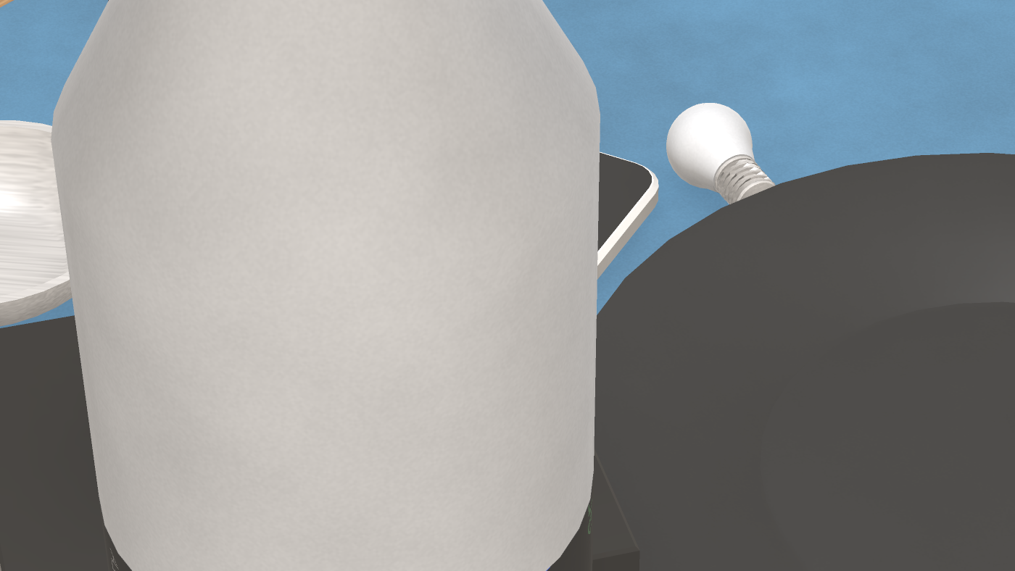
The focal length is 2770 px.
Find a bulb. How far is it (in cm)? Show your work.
Position in the image: (715, 152)
Endpoints: (676, 172), (751, 137)
Apparent size = sqrt((751 - 676)^2 + (172 - 137)^2) = 83 px
Real size: about 2.4 cm
Depth = focal length * real size / apparent size = 2770 * 2.4 / 83 = 80.1 cm
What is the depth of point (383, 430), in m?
0.431
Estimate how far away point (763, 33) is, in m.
0.880
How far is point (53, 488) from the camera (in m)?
0.618
